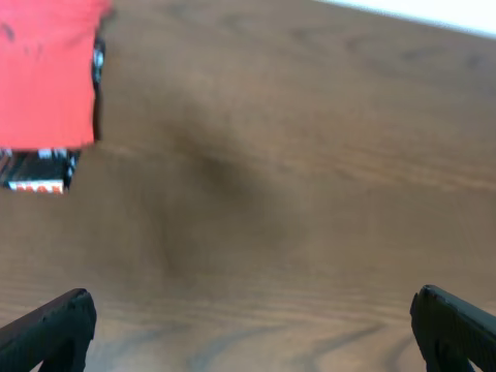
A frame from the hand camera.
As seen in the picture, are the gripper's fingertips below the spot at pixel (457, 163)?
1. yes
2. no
1
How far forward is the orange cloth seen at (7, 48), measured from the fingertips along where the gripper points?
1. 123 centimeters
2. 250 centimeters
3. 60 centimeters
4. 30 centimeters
4
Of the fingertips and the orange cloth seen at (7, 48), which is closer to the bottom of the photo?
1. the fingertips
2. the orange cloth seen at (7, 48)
1
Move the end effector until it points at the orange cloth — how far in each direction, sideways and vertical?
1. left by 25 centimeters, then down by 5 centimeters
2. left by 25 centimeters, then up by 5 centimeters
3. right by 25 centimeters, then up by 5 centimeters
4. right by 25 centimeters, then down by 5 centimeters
2
